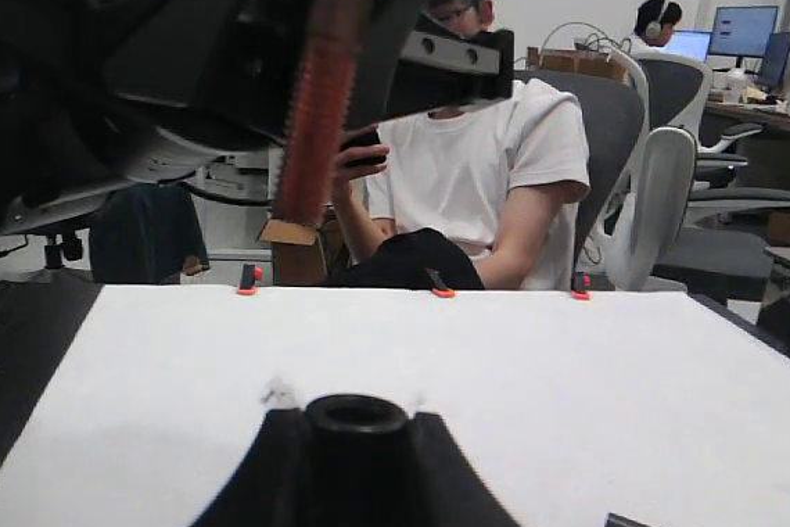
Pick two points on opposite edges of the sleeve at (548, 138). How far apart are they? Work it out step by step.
Physical size ≈ 12.7 cm
Edges: (548, 94), (548, 182)
Apparent size = 182 - 94 = 88 px
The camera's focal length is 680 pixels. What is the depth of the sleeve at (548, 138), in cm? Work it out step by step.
Distance = focal length · physical size / apparent size = 680 · 12.7 / 88 = 98.1 cm
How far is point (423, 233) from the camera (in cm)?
75.1
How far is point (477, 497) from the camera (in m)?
0.089
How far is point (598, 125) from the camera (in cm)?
114.9
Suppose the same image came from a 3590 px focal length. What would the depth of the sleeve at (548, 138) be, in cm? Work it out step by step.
Distance = focal length · physical size / apparent size = 3590 · 12.7 / 88 = 518.1 cm
